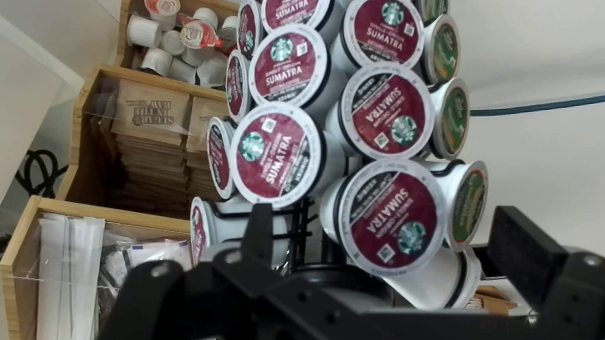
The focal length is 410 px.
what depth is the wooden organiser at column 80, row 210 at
303 millimetres

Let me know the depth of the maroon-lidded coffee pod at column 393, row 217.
179 millimetres

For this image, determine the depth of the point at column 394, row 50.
209 millimetres

